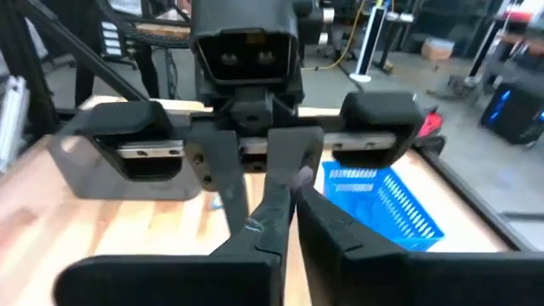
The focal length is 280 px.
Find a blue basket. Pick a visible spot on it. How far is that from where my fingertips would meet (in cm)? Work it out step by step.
Where the fingertips would meet: pixel (297, 198), depth ~ 10.9 cm
Blue basket: pixel (367, 191), depth ~ 44.5 cm
Ahead = object depth - fingertip depth = 44.5 - 10.9 = 33.6 cm
Right of the fingertips ~ 14.6 cm
Down from the fingertips ~ 4.7 cm
Total distance = sqrt(ahead**2 + right**2 + down**2) = sqrt(33.6**2 + 14.6**2 + 4.7**2) = 36.9 cm
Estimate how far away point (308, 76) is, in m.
3.721
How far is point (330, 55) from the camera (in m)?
3.780
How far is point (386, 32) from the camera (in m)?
3.746
